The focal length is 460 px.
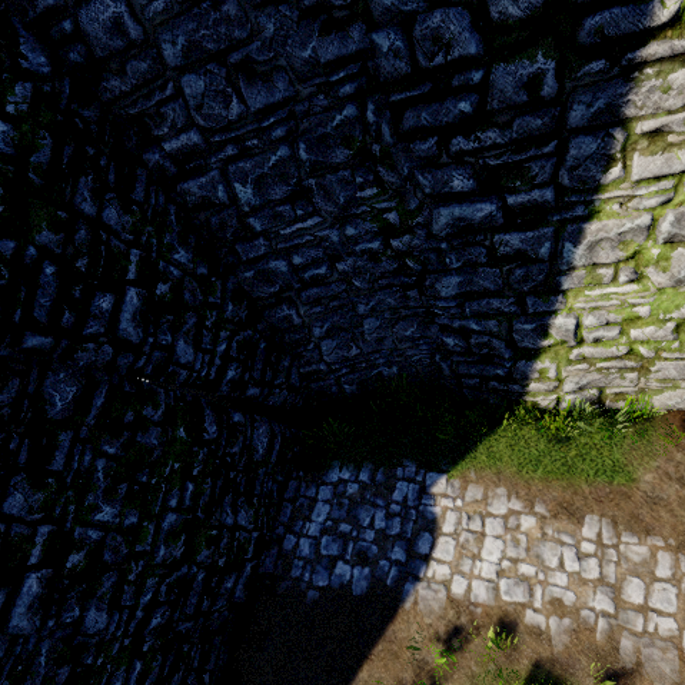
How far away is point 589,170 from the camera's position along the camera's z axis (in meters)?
4.73

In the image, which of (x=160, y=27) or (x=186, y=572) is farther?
(x=186, y=572)

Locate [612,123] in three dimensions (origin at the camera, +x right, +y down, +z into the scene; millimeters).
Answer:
(2551, -2034, 4449)

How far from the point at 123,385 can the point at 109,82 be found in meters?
3.33

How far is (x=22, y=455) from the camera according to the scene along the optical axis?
4.58 m

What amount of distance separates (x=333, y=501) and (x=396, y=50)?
616 centimetres

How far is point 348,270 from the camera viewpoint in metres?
6.54

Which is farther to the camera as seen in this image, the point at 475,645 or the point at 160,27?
the point at 475,645

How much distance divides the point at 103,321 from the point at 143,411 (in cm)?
120

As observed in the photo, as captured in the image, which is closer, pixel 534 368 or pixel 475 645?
pixel 475 645

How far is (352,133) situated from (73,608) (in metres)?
6.10

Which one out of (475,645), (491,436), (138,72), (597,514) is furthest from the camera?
(491,436)

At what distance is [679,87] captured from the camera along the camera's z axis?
4071 mm

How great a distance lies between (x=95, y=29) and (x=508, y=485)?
7.48 meters

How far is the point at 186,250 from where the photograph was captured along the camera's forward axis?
20.3ft

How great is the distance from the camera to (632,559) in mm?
5725

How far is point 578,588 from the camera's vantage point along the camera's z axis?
5728 mm

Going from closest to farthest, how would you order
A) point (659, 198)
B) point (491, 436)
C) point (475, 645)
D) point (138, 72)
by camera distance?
point (659, 198) < point (138, 72) < point (475, 645) < point (491, 436)

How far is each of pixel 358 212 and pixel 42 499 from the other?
482 cm

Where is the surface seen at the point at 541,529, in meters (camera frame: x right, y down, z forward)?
(2.85, 2.70, 6.26)

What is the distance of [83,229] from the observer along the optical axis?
5068 millimetres

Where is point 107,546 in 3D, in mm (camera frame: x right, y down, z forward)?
(-2733, 2404, 5216)

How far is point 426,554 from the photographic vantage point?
654 cm
